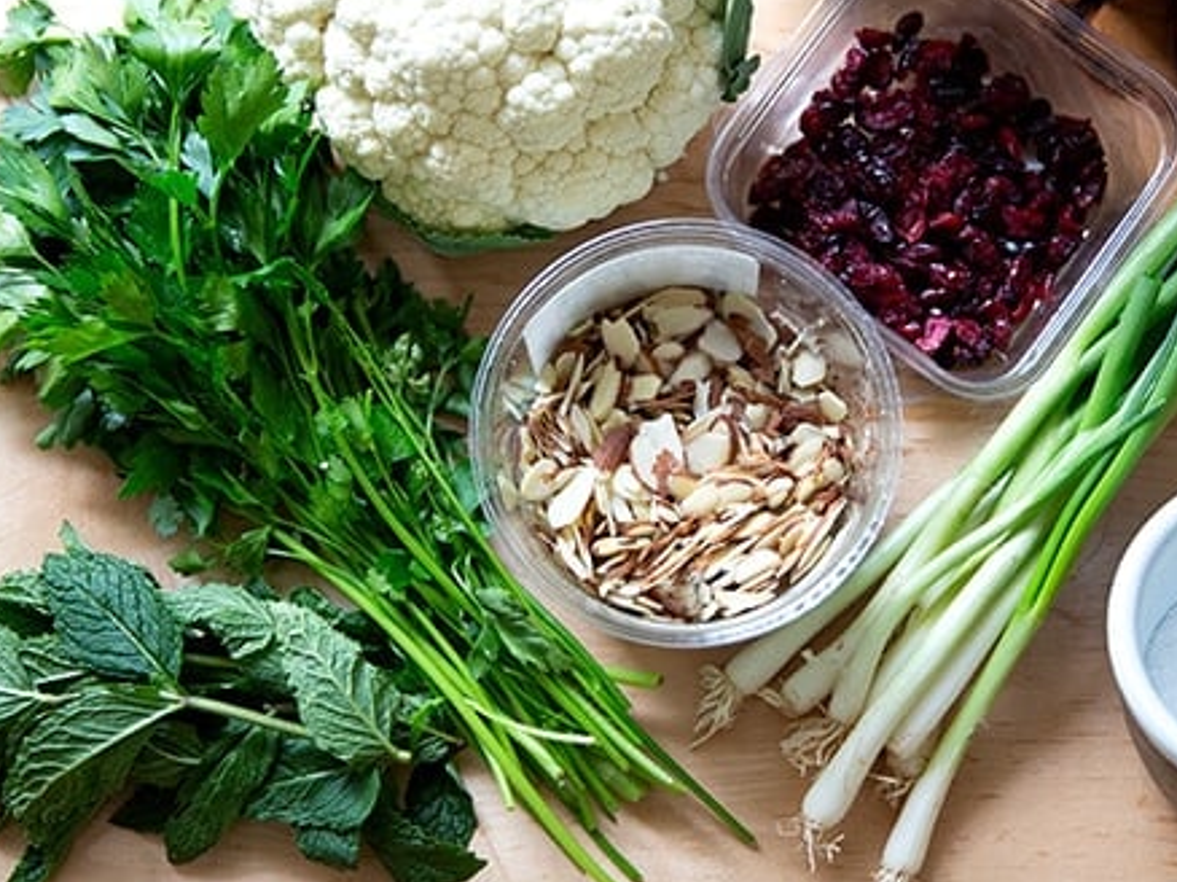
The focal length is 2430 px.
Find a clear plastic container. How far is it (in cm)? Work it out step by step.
Position in the image: (1009, 44)
Endpoints: (815, 6), (1148, 221)
Size in pixels = √((1148 - 815)² + (221 - 6)²) = 396 px
Actual size ≈ 11.9 cm
Distance from the camera = focal length · actual size / size in pixels = 2430 · 11.9 / 396 = 73.0 cm
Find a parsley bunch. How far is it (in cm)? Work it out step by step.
Position in the image: (270, 372)
Endpoints: (4, 33), (632, 872)
Size in pixels = √((632 - 4)² + (872 - 33)²) = 1048 px
Actual size ≈ 29.3 cm
Distance from the camera = focal length · actual size / size in pixels = 2430 · 29.3 / 1048 = 67.9 cm
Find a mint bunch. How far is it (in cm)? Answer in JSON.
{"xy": [184, 722], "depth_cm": 67.7}
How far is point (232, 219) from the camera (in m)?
0.678
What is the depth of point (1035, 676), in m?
0.700
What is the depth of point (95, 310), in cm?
67.0
